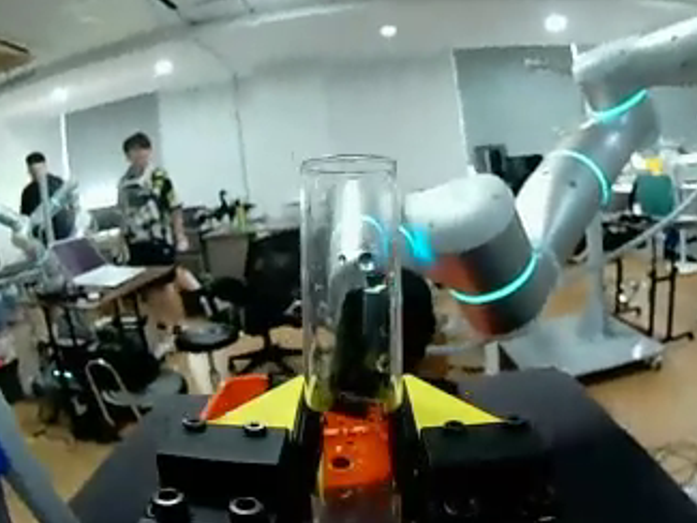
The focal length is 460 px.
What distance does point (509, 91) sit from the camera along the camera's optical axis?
5.03 meters

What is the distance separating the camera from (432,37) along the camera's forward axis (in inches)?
174.44

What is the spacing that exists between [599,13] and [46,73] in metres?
5.60

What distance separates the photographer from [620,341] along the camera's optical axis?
7.095 feet

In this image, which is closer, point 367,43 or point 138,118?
point 367,43

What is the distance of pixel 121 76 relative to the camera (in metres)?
4.09

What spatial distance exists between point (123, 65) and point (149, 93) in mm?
1354

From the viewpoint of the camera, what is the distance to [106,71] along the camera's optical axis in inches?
152.26

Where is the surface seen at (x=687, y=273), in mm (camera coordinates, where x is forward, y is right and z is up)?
(3299, 3051, -200)

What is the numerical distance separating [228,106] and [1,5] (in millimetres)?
3218

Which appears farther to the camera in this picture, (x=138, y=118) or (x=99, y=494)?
(x=138, y=118)

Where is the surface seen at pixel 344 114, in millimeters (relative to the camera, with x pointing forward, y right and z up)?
(5115, -50, 1704)

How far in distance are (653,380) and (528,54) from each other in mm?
4489

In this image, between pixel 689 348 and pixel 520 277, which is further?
pixel 689 348

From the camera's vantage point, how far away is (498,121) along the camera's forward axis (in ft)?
16.73

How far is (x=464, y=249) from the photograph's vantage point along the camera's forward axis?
16.41 inches

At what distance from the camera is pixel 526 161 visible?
4.71m
